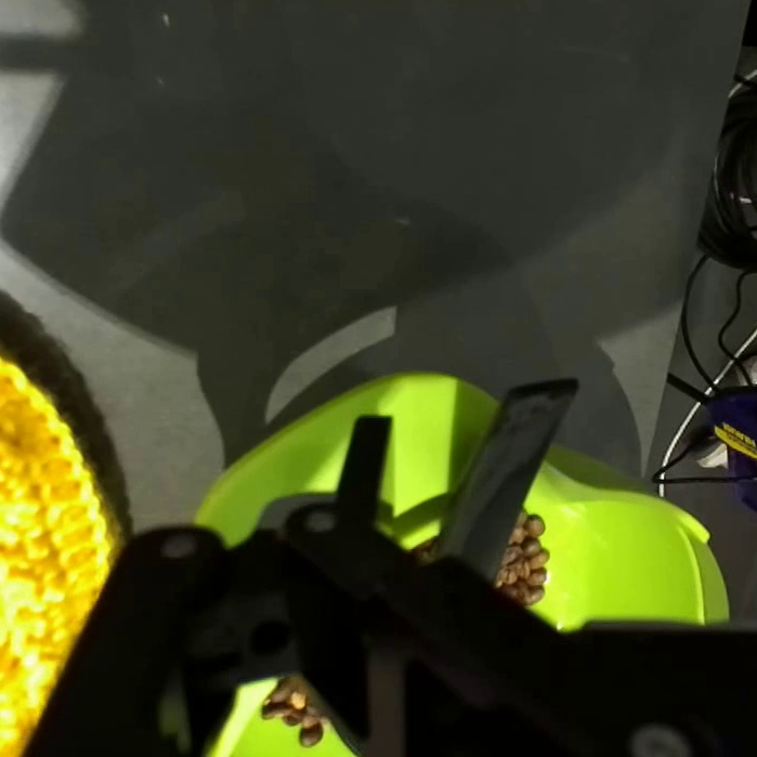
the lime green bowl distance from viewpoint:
307 millimeters.
